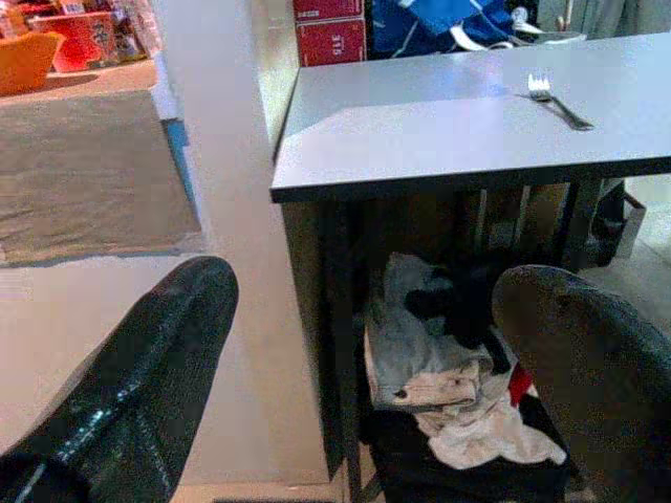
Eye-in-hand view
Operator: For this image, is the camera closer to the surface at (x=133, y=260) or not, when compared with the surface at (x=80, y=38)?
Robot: yes
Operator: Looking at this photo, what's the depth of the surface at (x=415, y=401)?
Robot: 760 millimetres
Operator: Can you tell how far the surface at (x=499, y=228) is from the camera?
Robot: 1288 millimetres
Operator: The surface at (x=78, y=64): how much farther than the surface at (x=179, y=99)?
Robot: 269 millimetres
